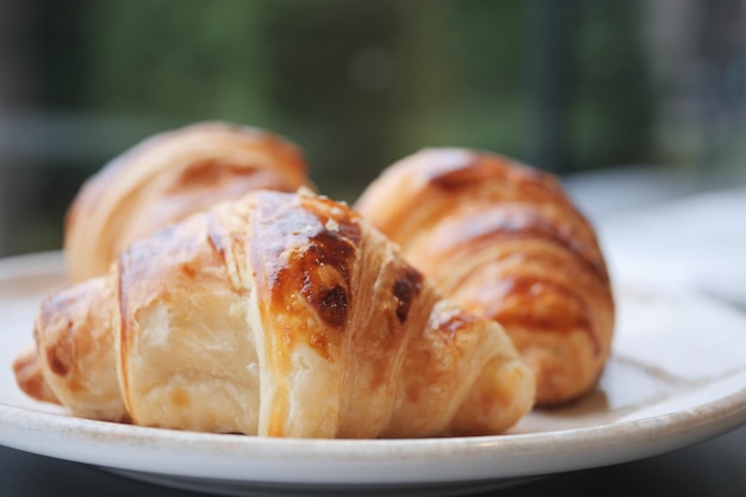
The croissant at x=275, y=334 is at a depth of 34 cm.
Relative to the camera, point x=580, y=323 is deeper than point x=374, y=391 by 8 cm.
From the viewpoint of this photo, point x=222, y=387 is 36 cm away.
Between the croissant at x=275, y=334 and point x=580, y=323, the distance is 12 cm.
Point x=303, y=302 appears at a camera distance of 34 cm.
